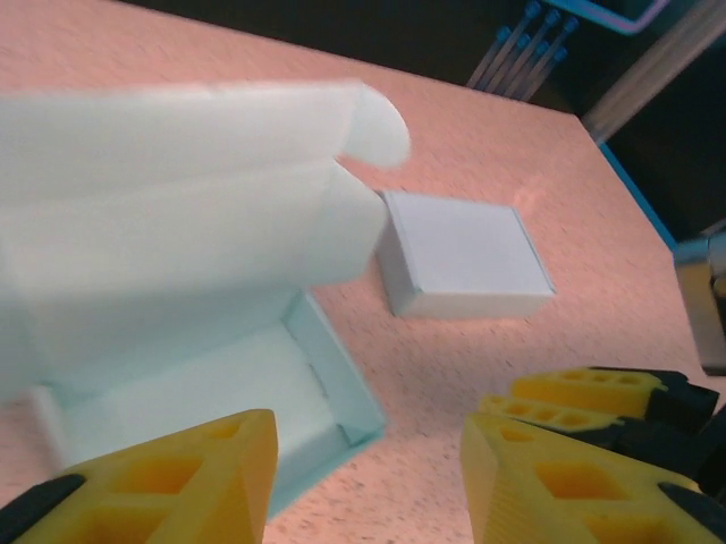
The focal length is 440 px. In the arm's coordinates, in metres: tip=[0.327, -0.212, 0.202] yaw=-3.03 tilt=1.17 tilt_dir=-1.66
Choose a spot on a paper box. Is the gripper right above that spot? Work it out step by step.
Paper box: pixel (172, 218)
Spot straight below the gripper: (217, 534)
Offset right in the image ≈ -0.059 m
Offset up in the image ≈ 0.097 m
Image right, in the arm's axes = (cos(yaw), sin(yaw)) = (cos(-3.03), sin(-3.03)) = (-0.994, -0.111)
Image up, in the arm's axes = (-sin(yaw), cos(yaw)) = (0.111, -0.994)
Move = offset right × image right + offset up × image up = -0.059 × (-0.994, -0.111) + 0.097 × (0.111, -0.994) = (0.069, -0.090) m
Target = tip + move = (0.327, -0.212) + (0.069, -0.090) = (0.396, -0.302) m
Distance to move = √(0.069² + (-0.090)²) = 0.113 m
Lined up (within 0.02 m)? 0.113 ≥ 0.02, so no
